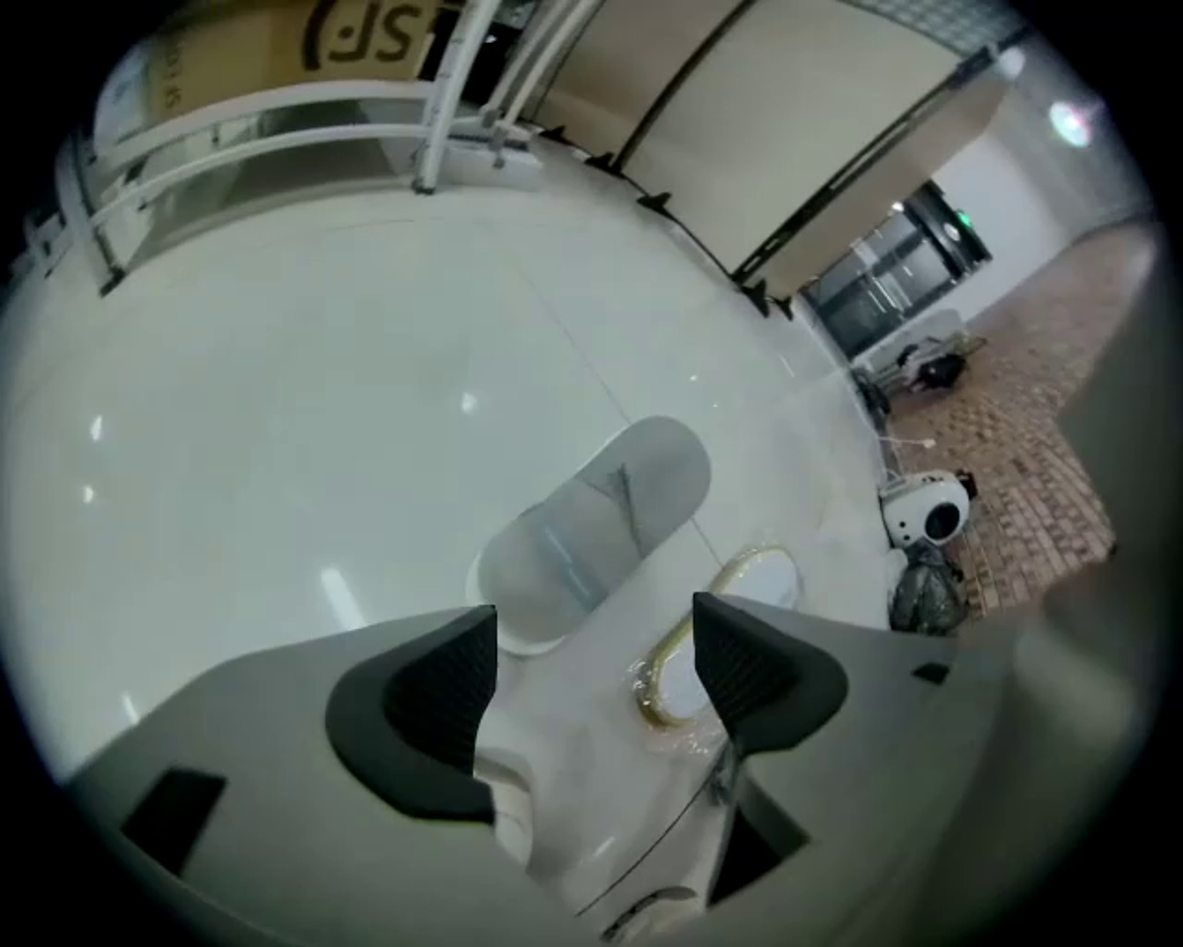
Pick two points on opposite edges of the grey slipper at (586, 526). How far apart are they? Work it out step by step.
Real size ≈ 10.3 cm
Endpoints: (553, 490), (630, 574)
Size in the image = sqrt((630 - 553)^2 + (574 - 490)^2) = 114 px
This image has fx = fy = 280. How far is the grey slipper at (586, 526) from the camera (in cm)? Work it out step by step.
Distance = focal length * real size / size in the image = 280 * 10.3 / 114 = 25.3 cm
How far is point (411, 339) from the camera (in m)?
0.227
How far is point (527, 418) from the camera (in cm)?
25.4
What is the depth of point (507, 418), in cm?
24.5
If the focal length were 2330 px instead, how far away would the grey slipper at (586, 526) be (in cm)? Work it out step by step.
Distance = focal length * real size / size in the image = 2330 * 10.3 / 114 = 210.5 cm
